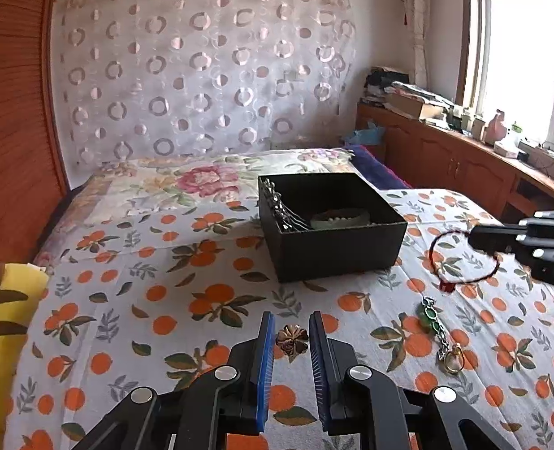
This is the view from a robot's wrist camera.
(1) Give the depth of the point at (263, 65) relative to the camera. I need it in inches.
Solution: About 71.8 inches.
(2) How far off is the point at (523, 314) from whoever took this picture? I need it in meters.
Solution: Close to 0.203 meters.
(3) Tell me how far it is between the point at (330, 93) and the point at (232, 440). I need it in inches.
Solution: Looks like 90.2 inches.
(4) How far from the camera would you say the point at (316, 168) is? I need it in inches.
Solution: It's roughly 49.9 inches from the lens.
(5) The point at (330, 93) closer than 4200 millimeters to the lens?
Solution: Yes
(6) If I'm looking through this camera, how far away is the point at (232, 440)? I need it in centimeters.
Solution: Its depth is about 13.1 centimeters.
